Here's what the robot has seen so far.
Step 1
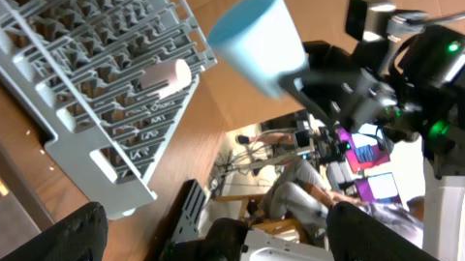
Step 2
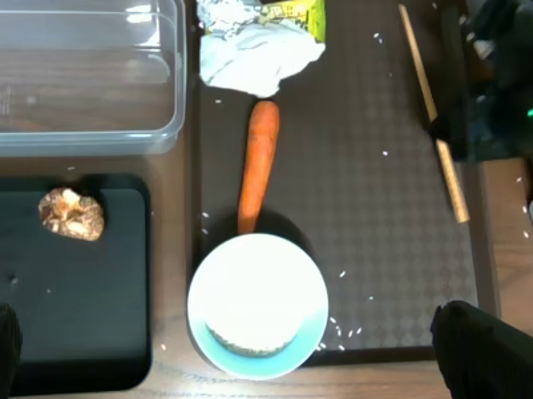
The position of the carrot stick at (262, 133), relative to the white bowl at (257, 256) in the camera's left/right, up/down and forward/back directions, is 1cm right, 11cm up and 3cm forward.
